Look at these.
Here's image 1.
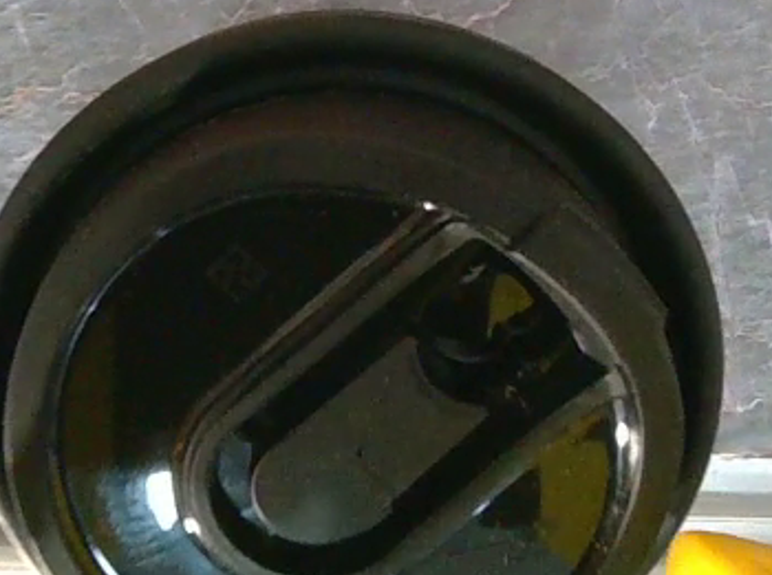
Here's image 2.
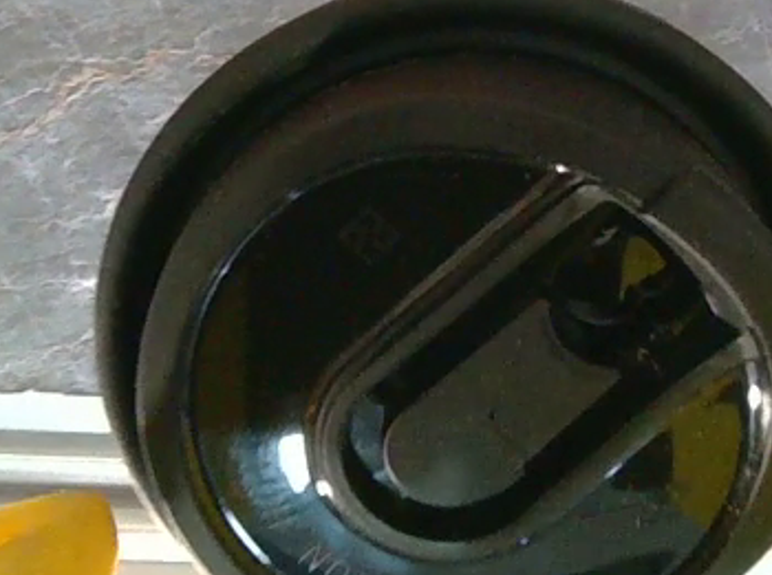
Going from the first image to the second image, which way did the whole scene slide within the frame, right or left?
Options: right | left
right
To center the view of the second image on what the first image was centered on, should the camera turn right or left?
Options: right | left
right
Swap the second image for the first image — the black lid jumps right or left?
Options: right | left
left
